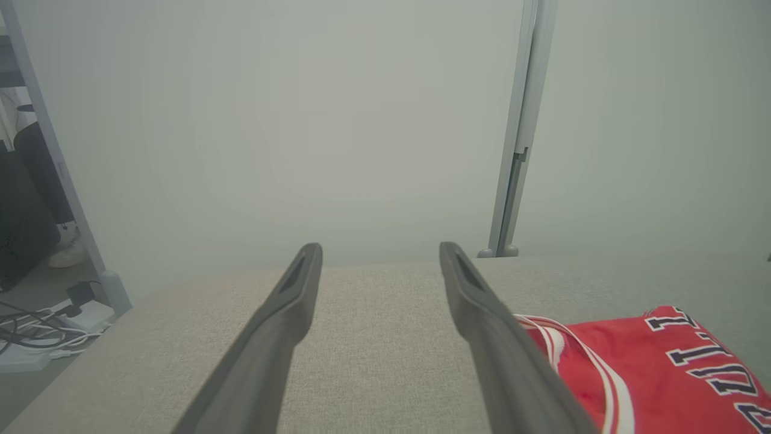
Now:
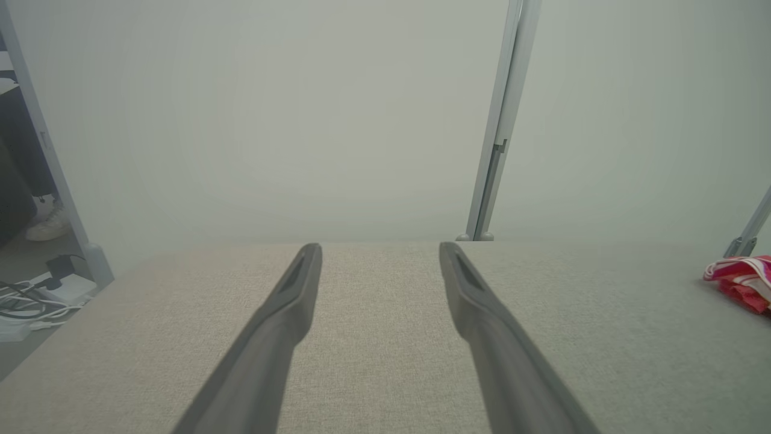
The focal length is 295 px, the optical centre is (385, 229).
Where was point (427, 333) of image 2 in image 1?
[461, 369]
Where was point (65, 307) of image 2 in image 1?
[84, 335]
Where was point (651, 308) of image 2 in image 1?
[710, 329]
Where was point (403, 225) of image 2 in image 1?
[422, 241]
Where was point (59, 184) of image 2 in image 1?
[77, 213]
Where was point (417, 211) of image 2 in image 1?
[436, 226]
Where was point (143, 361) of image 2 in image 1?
[149, 407]
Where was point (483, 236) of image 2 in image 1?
[506, 250]
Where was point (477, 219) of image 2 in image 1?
[500, 233]
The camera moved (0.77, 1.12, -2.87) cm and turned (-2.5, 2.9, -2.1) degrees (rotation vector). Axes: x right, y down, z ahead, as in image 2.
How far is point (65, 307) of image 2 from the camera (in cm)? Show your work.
Match in image 1: (84, 335)
Lens distortion: too large to triangulate
Depth ≈ 85.0 cm
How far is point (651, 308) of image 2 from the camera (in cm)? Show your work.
Match in image 1: (710, 329)
Lens distortion: too large to triangulate
Depth ≈ 37.1 cm
